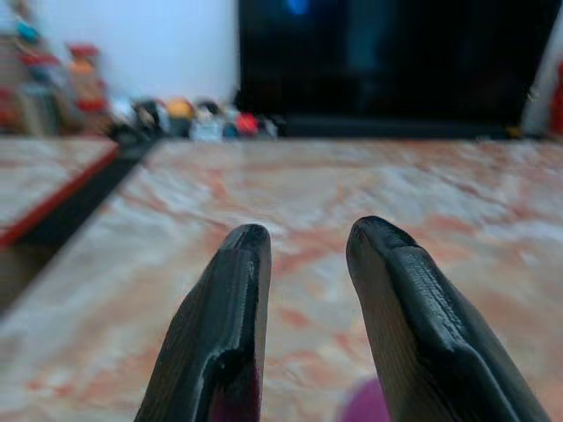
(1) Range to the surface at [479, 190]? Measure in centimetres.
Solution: approx. 55.5cm
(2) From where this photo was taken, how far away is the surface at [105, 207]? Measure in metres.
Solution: approx. 0.496m
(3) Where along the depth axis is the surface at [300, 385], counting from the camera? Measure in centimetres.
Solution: approx. 25.7cm
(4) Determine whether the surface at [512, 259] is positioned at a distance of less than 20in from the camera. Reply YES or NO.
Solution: YES
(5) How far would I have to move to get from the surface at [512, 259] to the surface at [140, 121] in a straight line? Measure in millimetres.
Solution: approx. 1279mm
